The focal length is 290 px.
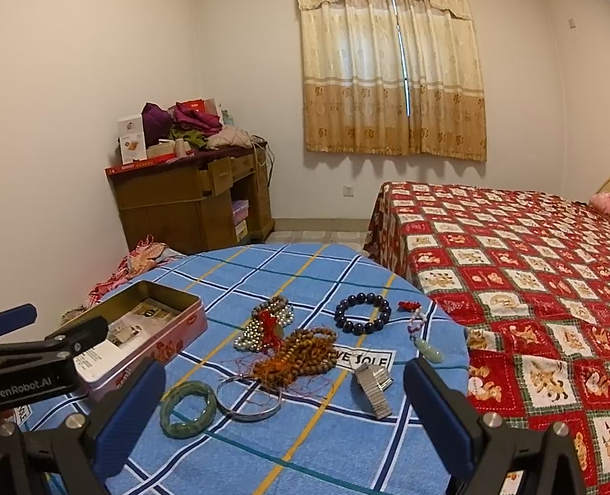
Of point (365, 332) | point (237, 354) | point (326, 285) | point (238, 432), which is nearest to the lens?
point (238, 432)

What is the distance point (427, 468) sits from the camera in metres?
0.161

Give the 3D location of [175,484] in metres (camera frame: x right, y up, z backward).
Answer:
(-0.101, -0.188, -0.153)

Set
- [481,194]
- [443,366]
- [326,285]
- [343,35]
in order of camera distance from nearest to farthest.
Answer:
[443,366] → [326,285] → [481,194] → [343,35]

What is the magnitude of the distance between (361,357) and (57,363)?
0.974 ft

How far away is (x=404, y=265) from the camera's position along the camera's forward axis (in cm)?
71.5

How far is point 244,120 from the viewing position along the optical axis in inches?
87.37

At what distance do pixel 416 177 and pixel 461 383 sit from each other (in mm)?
2227

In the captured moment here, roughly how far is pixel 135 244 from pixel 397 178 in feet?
6.485

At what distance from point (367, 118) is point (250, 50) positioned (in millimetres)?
1120

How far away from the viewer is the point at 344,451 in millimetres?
190

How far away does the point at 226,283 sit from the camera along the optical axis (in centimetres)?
49.1

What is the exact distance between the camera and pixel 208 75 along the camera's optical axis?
2075 millimetres

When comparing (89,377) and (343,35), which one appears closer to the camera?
(89,377)

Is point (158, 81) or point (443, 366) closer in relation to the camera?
point (443, 366)

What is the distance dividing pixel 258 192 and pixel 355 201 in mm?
809

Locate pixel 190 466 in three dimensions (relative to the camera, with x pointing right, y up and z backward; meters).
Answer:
(-0.093, -0.182, -0.174)

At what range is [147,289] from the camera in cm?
42.7

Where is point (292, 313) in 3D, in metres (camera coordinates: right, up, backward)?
(-0.017, -0.092, -0.398)

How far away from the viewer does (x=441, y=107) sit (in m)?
1.851

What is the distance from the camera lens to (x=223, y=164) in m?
1.400

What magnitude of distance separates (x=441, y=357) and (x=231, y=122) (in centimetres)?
234.7
